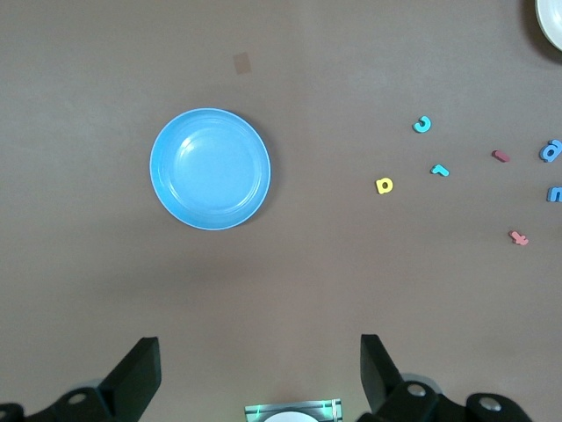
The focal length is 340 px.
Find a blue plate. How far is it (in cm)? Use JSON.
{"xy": [209, 158], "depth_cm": 56.7}
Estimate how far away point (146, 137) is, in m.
0.566
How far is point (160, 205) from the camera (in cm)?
59.2
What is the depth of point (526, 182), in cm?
56.4
